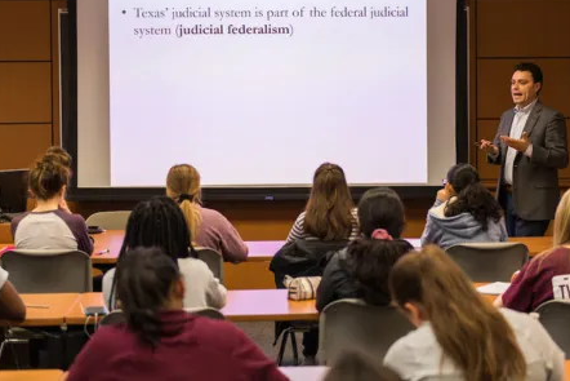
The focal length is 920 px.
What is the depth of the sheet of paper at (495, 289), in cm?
410.5
